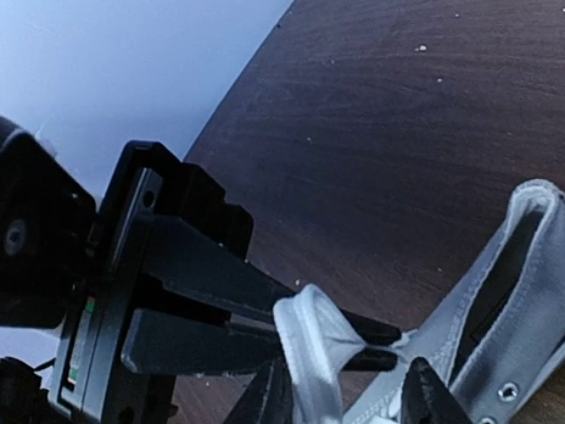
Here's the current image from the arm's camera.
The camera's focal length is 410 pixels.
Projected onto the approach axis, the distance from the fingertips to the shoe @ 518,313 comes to 4.6 cm.
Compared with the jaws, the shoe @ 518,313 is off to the right.
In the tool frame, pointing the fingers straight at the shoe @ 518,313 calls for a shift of 7.0 cm to the right and 2.9 cm down.
